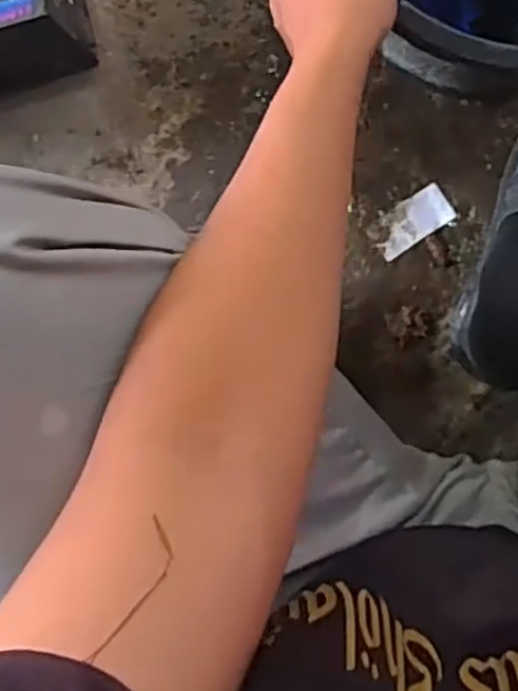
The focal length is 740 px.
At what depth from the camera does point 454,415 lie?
76.1cm

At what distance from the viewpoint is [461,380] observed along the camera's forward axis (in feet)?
2.49

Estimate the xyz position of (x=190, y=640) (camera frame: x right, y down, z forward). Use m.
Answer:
(-0.021, 0.088, 0.260)

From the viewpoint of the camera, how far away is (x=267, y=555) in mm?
299

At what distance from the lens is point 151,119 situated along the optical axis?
770 millimetres

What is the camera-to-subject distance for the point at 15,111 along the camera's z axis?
2.481ft

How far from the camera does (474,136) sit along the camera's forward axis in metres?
0.75

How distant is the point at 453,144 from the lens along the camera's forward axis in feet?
2.44

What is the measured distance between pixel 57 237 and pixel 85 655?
16.2 centimetres

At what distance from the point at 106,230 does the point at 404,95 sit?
49.5 centimetres

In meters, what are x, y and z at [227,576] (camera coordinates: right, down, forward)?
(-0.010, 0.074, 0.278)

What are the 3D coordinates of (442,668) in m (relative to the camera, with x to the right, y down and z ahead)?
(0.078, 0.128, 0.348)

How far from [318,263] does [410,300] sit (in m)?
0.42

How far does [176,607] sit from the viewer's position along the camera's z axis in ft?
0.85

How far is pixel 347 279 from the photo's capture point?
75.9 centimetres
